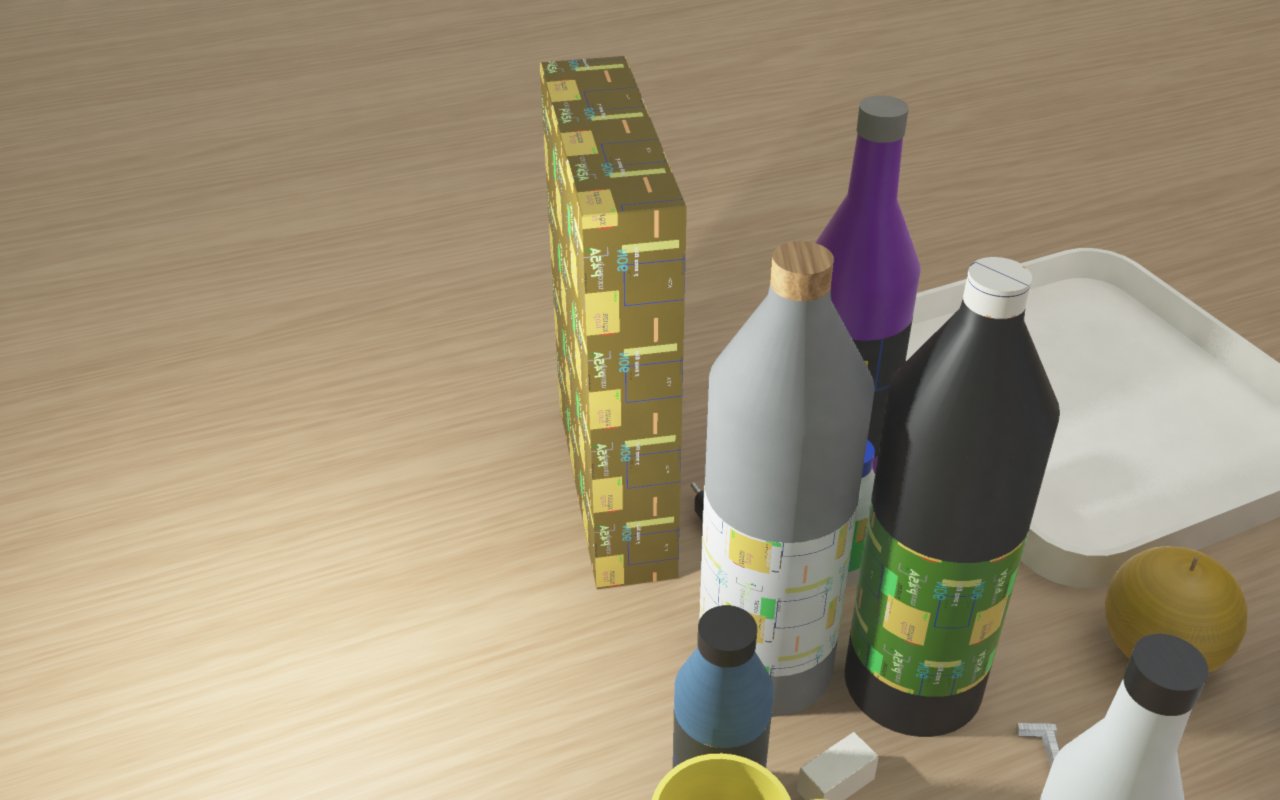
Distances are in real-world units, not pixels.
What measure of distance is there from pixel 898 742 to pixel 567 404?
339 mm

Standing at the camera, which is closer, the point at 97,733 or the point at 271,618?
the point at 97,733

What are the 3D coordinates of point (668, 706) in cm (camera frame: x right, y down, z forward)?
(1.8, 19.3, 78.2)

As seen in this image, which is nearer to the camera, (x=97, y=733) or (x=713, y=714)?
(x=713, y=714)

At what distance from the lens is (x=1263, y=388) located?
1.015m

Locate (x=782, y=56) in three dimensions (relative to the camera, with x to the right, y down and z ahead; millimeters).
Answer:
(177, -426, 1538)

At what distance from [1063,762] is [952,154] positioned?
2.920 ft

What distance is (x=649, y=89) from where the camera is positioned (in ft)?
4.815

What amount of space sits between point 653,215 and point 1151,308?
62.3 cm

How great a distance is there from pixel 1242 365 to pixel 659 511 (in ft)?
1.771

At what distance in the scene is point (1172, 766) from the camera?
545 millimetres

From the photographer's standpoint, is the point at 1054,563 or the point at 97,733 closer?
the point at 97,733

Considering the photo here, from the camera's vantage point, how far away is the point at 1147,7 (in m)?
1.654

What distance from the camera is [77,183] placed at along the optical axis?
4.264 feet

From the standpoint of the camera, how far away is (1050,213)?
4.083 ft

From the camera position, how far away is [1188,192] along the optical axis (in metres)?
1.276

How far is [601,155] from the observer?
72.1cm

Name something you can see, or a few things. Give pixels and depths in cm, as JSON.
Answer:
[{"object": "bottle", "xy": [723, 691], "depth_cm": 63.0}]
